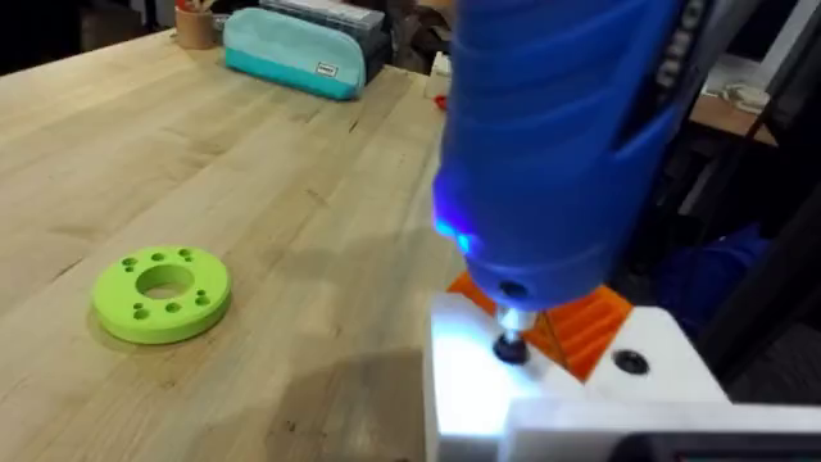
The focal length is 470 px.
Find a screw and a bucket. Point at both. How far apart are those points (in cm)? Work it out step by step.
Screw: pixel (512, 347), depth ~ 9.2 cm
Bucket: pixel (196, 25), depth ~ 74.3 cm
Gap across the image ~ 50.3 cm
Depth gap = 74.3 - 9.2 = 65.1 cm
Distance = sqrt(gap across the image**2 + depth gap**2) = sqrt(50.3**2 + 65.1**2) = 82.3 cm
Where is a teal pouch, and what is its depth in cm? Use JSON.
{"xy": [299, 54], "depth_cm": 68.2}
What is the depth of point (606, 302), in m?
0.111
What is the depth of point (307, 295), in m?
0.375
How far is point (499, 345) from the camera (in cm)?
9.3
